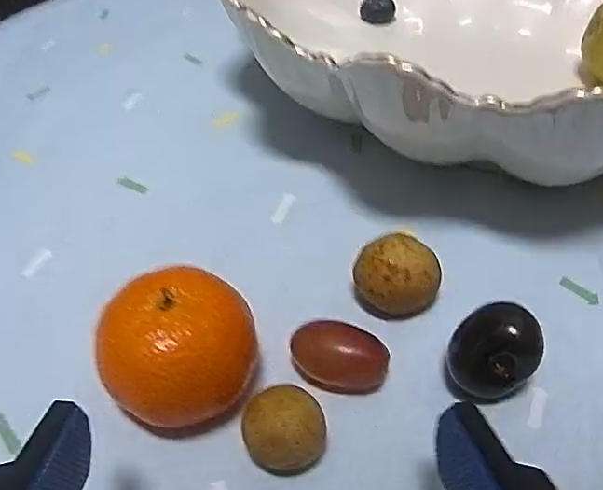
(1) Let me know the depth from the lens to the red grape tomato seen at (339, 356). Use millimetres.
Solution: 158mm
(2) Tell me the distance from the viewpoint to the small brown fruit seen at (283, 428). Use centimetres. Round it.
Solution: 14cm
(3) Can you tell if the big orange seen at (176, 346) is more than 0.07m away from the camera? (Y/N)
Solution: Y
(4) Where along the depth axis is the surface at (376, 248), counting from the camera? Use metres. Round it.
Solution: 0.18m
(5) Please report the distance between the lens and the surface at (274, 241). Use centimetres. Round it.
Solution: 21cm
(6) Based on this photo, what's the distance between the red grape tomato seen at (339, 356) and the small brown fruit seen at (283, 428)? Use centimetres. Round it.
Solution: 3cm
